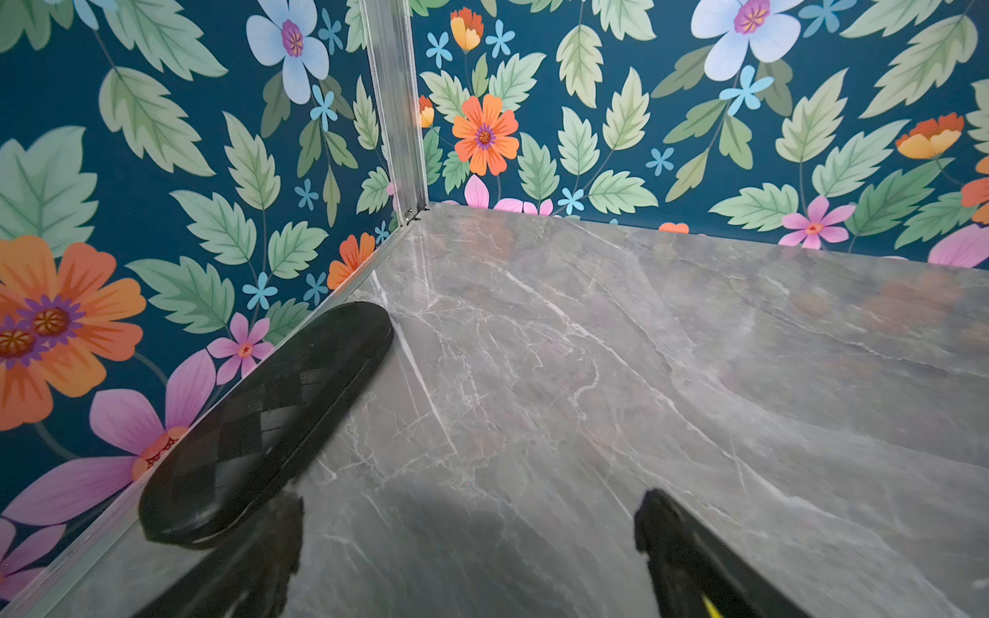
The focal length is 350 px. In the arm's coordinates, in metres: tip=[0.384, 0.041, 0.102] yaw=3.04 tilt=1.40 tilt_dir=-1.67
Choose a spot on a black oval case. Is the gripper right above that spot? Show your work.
Black oval case: at (269, 423)
Spot straight below the gripper: (482, 615)
Error right in the image ≈ -0.108 m
Error up in the image ≈ 0.065 m
Image right, in the arm's axes = (cos(yaw), sin(yaw)) = (cos(3.04), sin(3.04)) = (-0.995, 0.101)
Image up, in the arm's axes = (-sin(yaw), cos(yaw)) = (-0.101, -0.995)
Move = error right × image right + error up × image up = -0.108 × (-0.995, 0.101) + 0.065 × (-0.101, -0.995) = (0.101, -0.076) m
New position = tip + move = (0.384, 0.041) + (0.101, -0.076) = (0.485, -0.035) m
Distance to move = √(0.101² + (-0.076)²) = 0.126 m
Lined up (within 0.02 m)? 0.126 ≥ 0.02, so no
